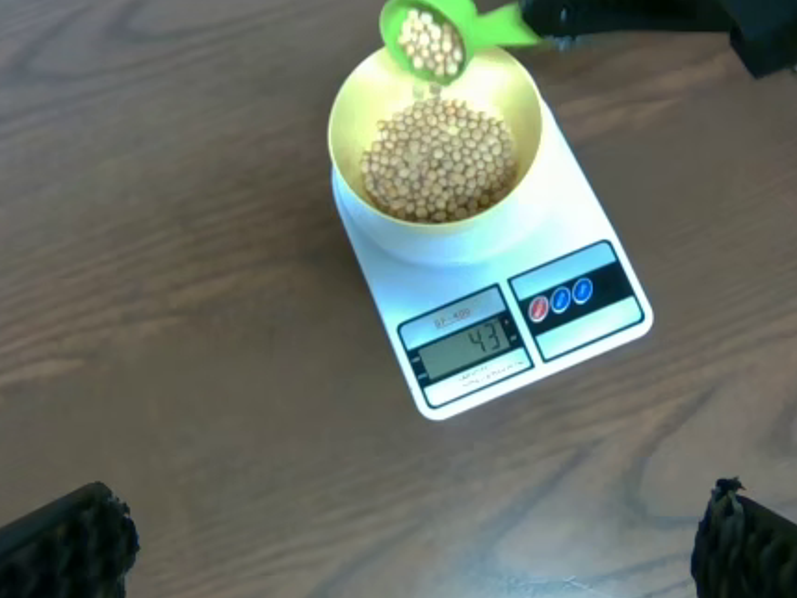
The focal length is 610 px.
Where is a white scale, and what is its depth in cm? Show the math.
Position in the image: (502, 318)
Edges: (376, 304), (602, 209)
Apparent span = √((602 − 376)² + (304 − 209)²) = 245 px
True span ≈ 15.1 cm
Distance = focal length × true span ÷ apparent span = 610 × 15.1 ÷ 245 = 37.6 cm
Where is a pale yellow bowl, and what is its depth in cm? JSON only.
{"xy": [495, 86], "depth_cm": 35.4}
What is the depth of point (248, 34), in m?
0.457
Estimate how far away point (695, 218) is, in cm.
38.8
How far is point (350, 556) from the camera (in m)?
0.354
